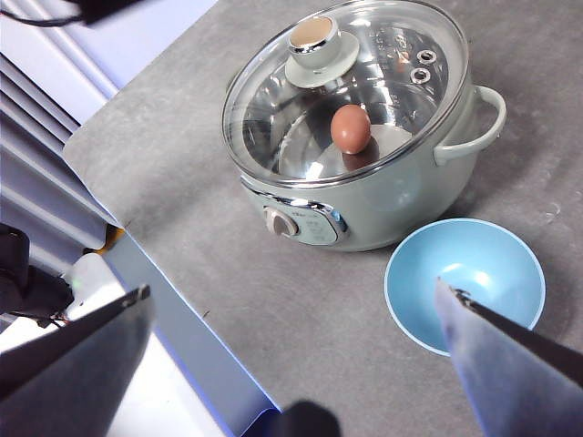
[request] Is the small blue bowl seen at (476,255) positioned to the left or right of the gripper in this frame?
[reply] Right
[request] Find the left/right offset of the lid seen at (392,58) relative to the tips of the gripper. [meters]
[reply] Right: 0.098 m
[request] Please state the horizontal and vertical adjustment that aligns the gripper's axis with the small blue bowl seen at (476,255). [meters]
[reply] Right: 0.162 m / down: 0.095 m
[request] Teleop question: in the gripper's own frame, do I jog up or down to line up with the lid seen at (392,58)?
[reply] Up
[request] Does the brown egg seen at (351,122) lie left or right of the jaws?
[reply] Right
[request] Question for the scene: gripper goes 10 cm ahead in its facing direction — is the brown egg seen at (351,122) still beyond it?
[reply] Yes
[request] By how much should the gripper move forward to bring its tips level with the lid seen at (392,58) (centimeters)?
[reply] 34.5 cm
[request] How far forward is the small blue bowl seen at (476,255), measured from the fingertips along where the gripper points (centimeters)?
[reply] 22.0 cm
